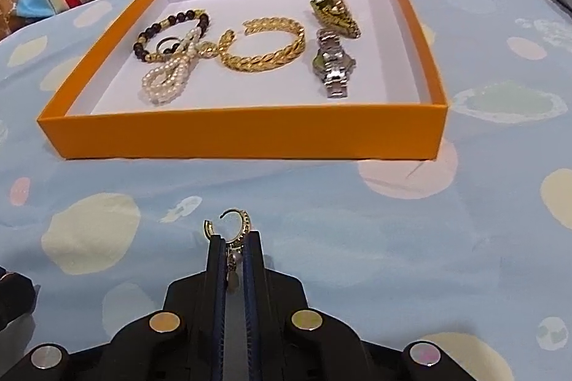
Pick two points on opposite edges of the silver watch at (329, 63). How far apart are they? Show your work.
Physical span ≈ 2.5 cm
Edges: (312, 61), (353, 67)
Span in the image = √((353 − 312)² + (67 − 61)²) = 41 px
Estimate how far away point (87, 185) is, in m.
0.196
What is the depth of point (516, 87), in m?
0.175
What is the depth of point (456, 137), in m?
0.163
